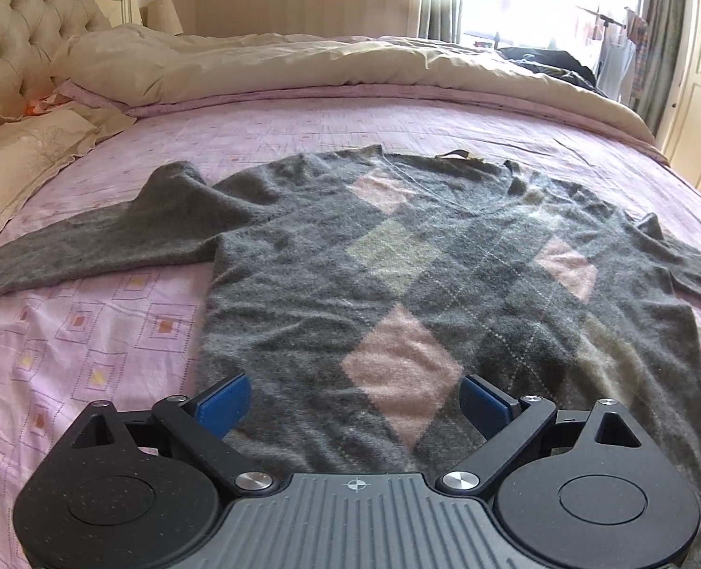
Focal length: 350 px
How far away does the beige duvet at (313, 73) sit from the point where this was shot?
(a) 1.013 m
(b) 0.635 m
b
The point at (277, 189) vs the grey sweater at (454, 284): is the first one farther from the camera?
(a) Yes
(b) No
a
Between the point at (527, 142) and the purple bedsheet at (101, 341), which is further from where the shot was taken?
(a) the purple bedsheet at (101, 341)
(b) the point at (527, 142)
b
